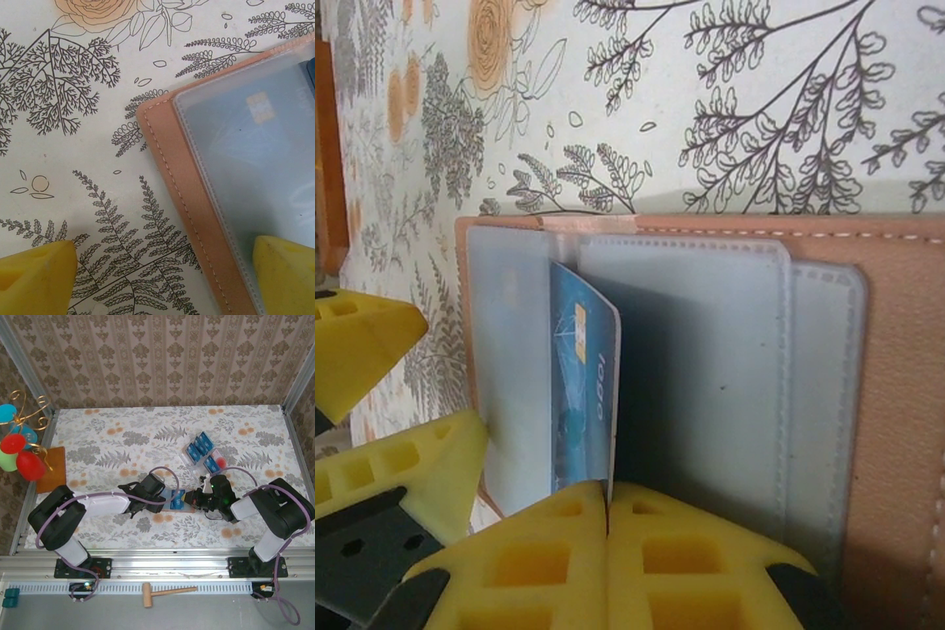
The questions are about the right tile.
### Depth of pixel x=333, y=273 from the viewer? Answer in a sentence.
The range from the camera to pixel x=333, y=273 is 57.8 cm.

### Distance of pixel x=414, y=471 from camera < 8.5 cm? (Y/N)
N

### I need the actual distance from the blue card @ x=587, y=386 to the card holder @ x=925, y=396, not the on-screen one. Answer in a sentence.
The distance separating the blue card @ x=587, y=386 and the card holder @ x=925, y=396 is roughly 6.3 cm.

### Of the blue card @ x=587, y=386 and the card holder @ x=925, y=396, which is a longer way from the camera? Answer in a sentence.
Given the blue card @ x=587, y=386 and the card holder @ x=925, y=396, the farther one from the lens is the blue card.

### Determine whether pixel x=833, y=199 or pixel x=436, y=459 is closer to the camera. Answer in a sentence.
Of pixel x=833, y=199 and pixel x=436, y=459, the camera is closer to pixel x=833, y=199.

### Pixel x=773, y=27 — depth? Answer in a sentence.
The camera depth at pixel x=773, y=27 is 7.6 cm.

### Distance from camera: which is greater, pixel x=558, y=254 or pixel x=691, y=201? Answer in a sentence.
Looking at pixel x=558, y=254 and pixel x=691, y=201, the one further back is pixel x=558, y=254.

